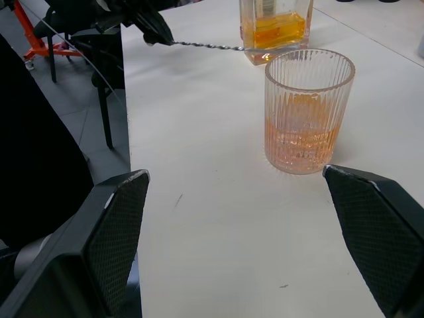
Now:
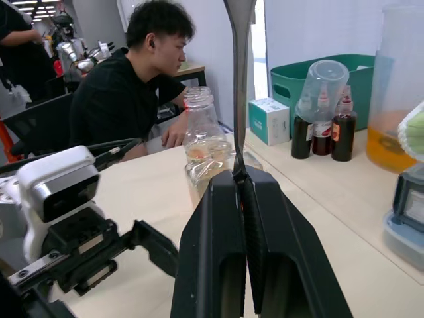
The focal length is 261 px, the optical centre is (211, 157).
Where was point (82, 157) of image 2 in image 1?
out of view
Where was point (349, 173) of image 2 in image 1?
[395, 11]
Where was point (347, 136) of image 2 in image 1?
out of view
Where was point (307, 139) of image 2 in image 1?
out of view
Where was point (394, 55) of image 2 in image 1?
out of view
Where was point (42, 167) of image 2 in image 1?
out of view
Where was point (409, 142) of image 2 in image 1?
out of view
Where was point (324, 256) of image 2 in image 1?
on the gripper
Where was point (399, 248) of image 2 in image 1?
out of view
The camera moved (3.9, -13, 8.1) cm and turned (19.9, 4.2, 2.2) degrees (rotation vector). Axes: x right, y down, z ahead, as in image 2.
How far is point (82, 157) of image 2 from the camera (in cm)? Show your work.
Same point in image 1: out of view, so can't triangulate
Depth by eye: about 17.7 cm
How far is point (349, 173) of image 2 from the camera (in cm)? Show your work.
Same point in image 1: (395, 11)
Lens distortion: too large to triangulate
Depth by eye: about 47.5 cm
